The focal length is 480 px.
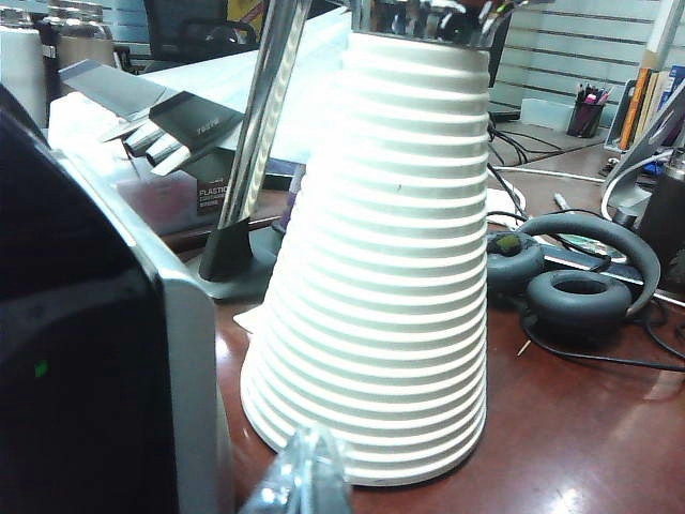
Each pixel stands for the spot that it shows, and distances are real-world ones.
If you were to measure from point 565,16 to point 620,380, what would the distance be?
1530 mm

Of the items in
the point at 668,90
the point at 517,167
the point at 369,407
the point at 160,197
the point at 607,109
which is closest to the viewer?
the point at 369,407

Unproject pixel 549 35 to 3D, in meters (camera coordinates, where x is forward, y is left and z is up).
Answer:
(1.611, -0.653, 0.734)

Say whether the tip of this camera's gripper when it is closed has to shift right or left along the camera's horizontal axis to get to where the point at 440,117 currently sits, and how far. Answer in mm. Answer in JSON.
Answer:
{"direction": "right", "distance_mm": 51}

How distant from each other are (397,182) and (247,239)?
0.254 metres

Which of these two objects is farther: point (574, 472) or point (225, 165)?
point (225, 165)

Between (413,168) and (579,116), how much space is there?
146.4 centimetres

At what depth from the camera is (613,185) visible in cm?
85.6

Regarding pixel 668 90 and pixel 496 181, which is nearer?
pixel 496 181

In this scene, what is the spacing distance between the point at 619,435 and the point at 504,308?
0.164 metres

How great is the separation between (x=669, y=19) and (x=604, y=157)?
0.408m

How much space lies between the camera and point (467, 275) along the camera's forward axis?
0.262m

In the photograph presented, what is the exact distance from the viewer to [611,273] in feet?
1.705

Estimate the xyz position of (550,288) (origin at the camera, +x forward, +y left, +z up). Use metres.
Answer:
(0.426, -0.174, -0.026)

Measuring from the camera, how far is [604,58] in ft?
4.914

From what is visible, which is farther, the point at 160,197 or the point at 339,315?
the point at 160,197

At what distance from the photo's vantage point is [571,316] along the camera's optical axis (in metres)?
0.413

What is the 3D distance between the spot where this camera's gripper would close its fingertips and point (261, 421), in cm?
21.1

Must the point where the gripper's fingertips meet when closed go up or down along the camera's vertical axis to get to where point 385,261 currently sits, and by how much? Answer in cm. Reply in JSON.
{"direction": "up", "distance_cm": 3.6}

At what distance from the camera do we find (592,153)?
130.1 cm

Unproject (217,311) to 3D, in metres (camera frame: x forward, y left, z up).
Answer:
(0.425, 0.117, -0.046)

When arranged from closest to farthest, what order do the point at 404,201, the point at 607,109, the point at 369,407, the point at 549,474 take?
the point at 404,201 < the point at 369,407 < the point at 549,474 < the point at 607,109

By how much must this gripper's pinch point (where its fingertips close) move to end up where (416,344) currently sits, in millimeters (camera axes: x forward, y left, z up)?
(166, -44, -8)

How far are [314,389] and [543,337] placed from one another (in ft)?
0.840

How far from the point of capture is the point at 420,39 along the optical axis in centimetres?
22.3

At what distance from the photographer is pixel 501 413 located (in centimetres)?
34.2

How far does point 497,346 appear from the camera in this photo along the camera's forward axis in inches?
16.51
